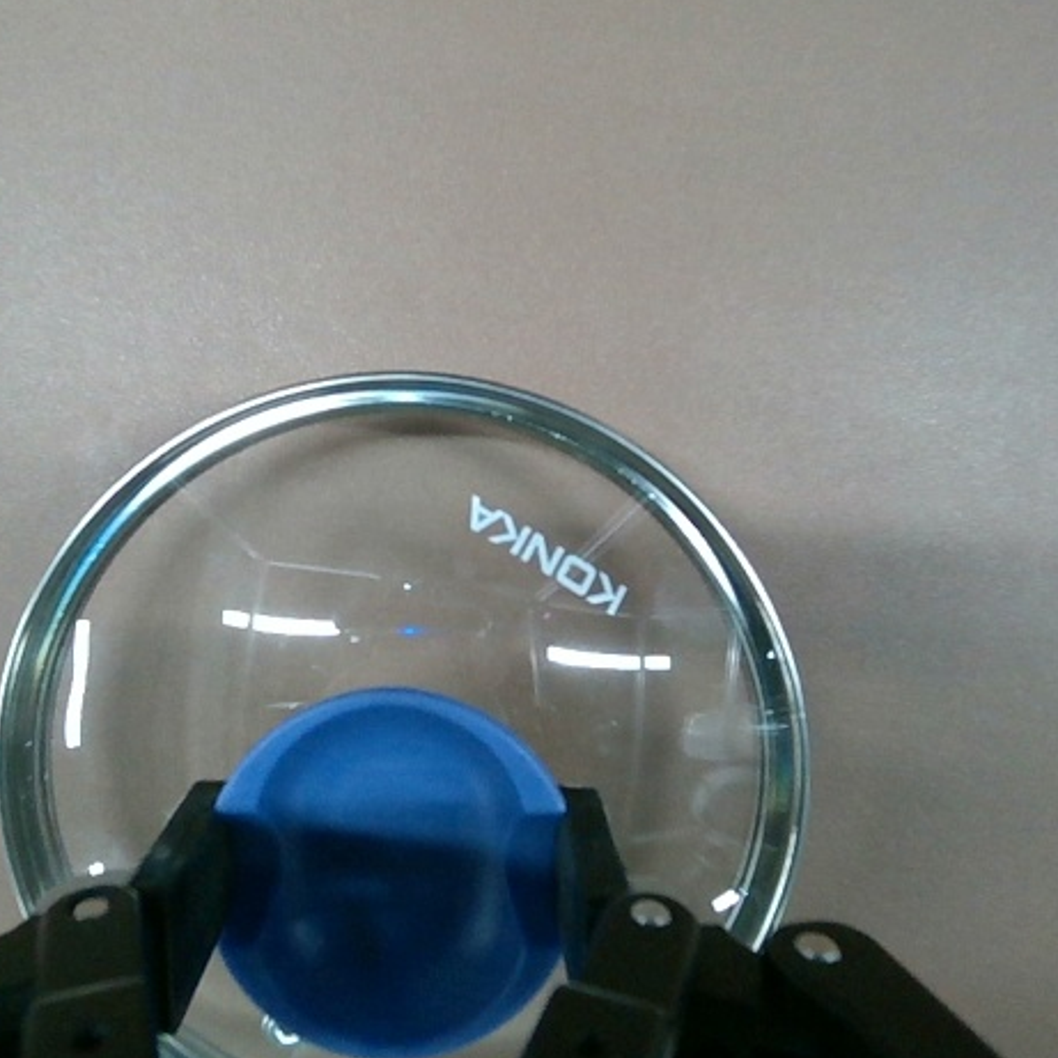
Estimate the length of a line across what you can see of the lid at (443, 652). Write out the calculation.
True span: about 16.1 cm
Endpoints: (17, 632), (791, 669)
Span in the image = sqrt((791 - 17)^2 + (669 - 632)^2) = 775 px
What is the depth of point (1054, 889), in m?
0.227
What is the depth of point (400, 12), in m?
0.211
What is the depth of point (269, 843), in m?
0.141
